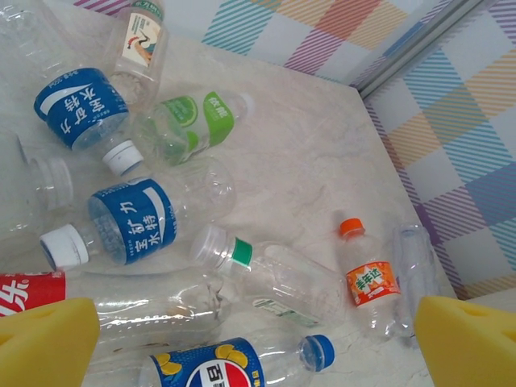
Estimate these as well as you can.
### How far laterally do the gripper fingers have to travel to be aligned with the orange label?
14.2 centimetres to the right

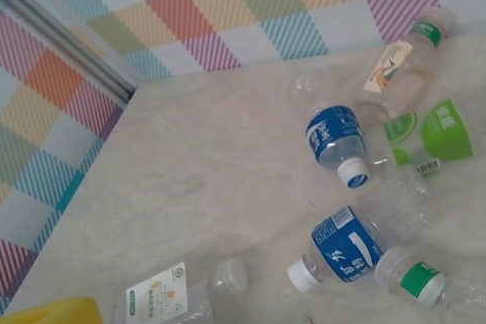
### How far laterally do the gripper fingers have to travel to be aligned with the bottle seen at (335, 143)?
4.3 centimetres to the right

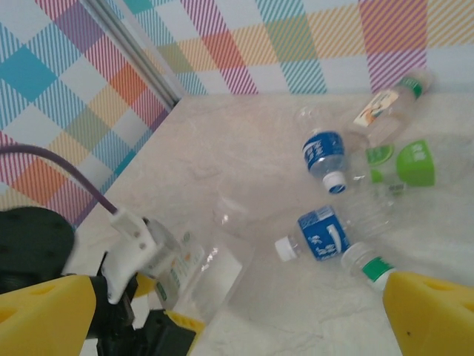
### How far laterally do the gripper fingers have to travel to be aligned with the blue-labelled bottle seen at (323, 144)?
13.2 centimetres to the right

